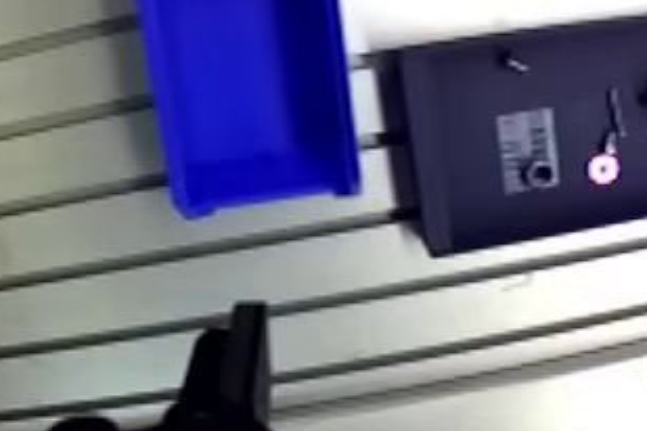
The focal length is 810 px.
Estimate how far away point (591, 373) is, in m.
0.54
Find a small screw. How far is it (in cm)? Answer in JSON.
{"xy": [511, 59], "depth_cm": 46.9}
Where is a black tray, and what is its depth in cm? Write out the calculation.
Pixel: (459, 170)
Edges: (547, 28), (574, 232)
Size in pixels = sqrt((574 - 547)^2 + (232 - 28)^2) = 206 px
Real size ≈ 13.1 cm
Depth = focal length * real size / size in pixels = 810 * 13.1 / 206 = 51.5 cm
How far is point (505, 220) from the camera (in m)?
0.51
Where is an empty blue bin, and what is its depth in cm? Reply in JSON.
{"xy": [241, 49], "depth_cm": 47.0}
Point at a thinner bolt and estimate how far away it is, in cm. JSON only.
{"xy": [610, 145], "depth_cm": 48.9}
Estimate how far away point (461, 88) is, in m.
0.48
